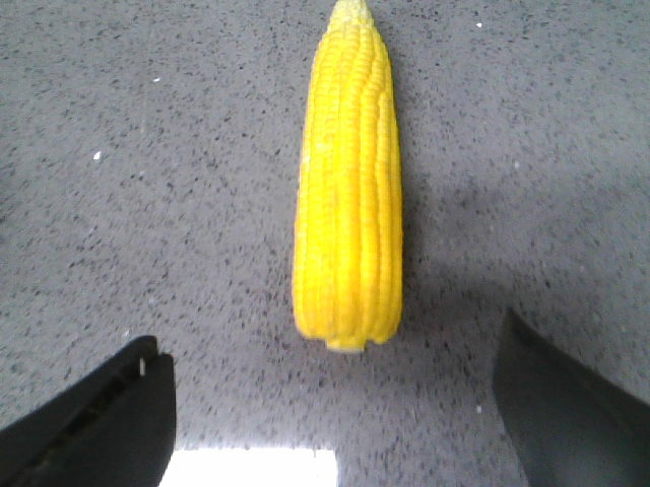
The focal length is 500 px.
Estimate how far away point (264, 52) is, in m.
0.300
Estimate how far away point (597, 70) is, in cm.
28.3
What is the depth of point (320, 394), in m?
0.249
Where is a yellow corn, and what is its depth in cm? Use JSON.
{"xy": [348, 218], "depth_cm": 22.3}
